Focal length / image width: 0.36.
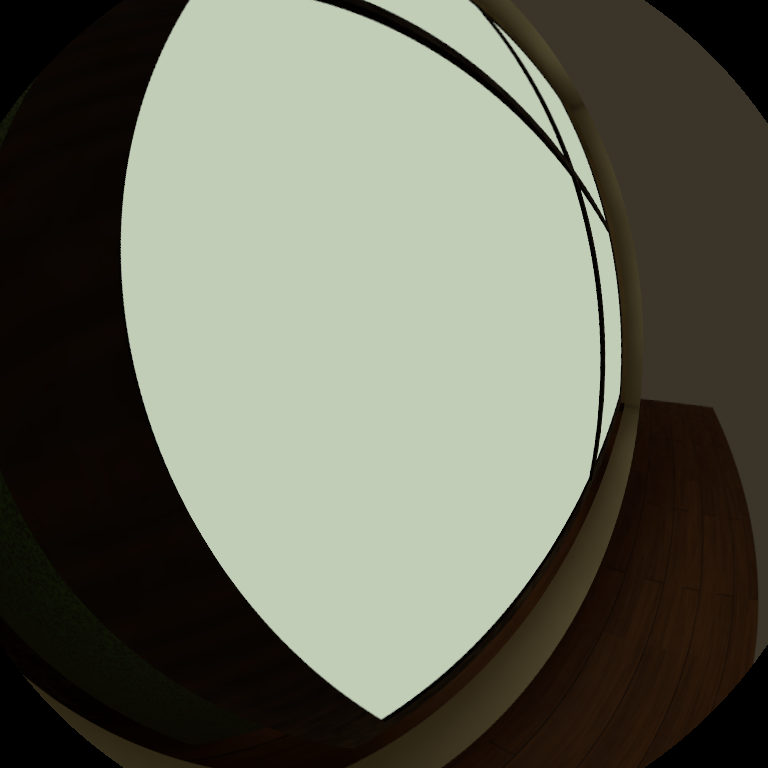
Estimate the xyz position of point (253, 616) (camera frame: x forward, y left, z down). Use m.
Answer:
(0.094, 0.065, 0.116)

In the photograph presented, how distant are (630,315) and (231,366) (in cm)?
169.7

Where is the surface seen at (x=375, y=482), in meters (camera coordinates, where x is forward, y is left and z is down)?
(0.140, 0.004, 0.052)

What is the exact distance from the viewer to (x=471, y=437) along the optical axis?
0.626 feet

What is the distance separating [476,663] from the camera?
2.186 ft

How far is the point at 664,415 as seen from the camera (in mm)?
1930

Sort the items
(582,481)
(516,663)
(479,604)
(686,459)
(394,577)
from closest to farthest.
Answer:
(394,577), (479,604), (516,663), (582,481), (686,459)

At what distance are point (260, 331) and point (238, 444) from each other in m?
0.045

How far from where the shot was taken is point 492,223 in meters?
0.194

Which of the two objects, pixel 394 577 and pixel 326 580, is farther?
pixel 394 577

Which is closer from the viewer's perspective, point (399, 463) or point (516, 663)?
point (399, 463)

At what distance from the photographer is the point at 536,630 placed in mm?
358

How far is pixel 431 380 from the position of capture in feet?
0.523

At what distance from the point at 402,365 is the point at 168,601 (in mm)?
166

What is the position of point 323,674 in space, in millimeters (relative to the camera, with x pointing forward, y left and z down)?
(126, 46, 221)

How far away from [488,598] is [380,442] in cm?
31.9

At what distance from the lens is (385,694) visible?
0.582 feet

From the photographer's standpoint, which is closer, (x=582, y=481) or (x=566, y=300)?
(x=566, y=300)

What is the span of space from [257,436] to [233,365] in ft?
0.097

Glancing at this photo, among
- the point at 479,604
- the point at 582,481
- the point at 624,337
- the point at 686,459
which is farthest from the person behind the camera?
the point at 624,337

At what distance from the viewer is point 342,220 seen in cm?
11.5

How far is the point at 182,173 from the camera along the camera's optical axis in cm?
6.8

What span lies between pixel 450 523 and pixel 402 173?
0.240m
